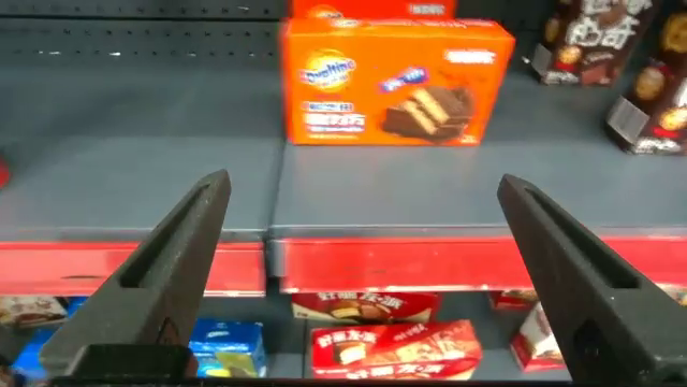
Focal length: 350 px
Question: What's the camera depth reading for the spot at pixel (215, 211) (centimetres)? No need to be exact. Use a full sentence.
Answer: The z-distance from the camera to the spot at pixel (215, 211) is 11 centimetres.

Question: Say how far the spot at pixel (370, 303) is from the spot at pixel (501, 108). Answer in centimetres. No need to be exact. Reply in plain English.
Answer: Straight-line distance, the spot at pixel (370, 303) to the spot at pixel (501, 108): 34 centimetres.

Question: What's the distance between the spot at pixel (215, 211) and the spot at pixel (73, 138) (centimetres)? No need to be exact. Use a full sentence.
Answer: The spot at pixel (73, 138) lies at a distance from the spot at pixel (215, 211) of about 30 centimetres.

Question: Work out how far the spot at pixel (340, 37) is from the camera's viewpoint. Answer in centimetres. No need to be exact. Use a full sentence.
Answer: The spot at pixel (340, 37) has a depth from the camera of 25 centimetres.

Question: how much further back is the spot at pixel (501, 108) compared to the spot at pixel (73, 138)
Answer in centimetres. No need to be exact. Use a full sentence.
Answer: Seen from the camera, the spot at pixel (501, 108) lies further off than the spot at pixel (73, 138) by about 5 centimetres.

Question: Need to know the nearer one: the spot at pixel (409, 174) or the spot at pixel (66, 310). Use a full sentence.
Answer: When the spot at pixel (409, 174) and the spot at pixel (66, 310) are compared by distance to the camera, the closer is the spot at pixel (409, 174).

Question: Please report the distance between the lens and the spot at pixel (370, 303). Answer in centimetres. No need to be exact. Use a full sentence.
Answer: The picture puts the spot at pixel (370, 303) at a depth of 55 centimetres.

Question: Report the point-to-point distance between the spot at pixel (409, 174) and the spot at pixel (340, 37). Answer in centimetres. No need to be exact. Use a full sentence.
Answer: distance from the spot at pixel (409, 174) to the spot at pixel (340, 37) is roughly 12 centimetres

